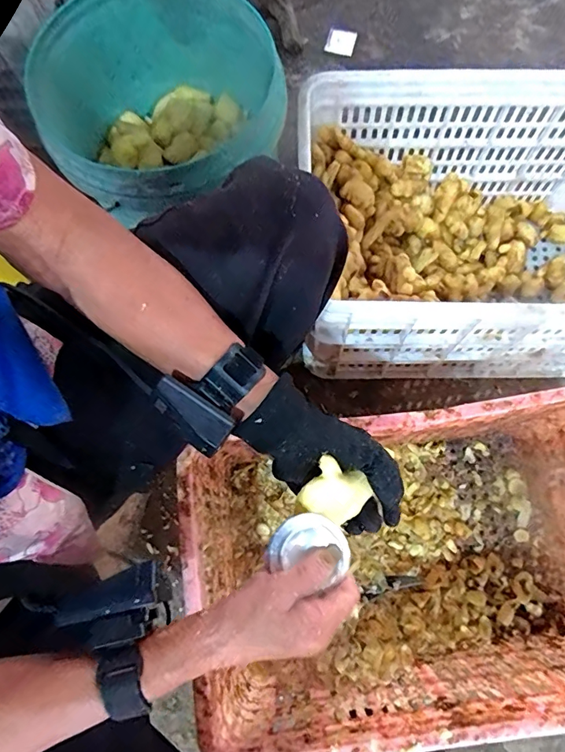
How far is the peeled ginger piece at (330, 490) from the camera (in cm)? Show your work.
Endpoints: (334, 458), (300, 511)
Physical span ~ 5.4 cm
Span in the image = sqrt((334 - 300)**2 + (511 - 458)**2) = 63 px
Focal length ~ 450 px
Depth = focal length * physical span / span in the image = 450 * 5.4 / 63 = 38.6 cm
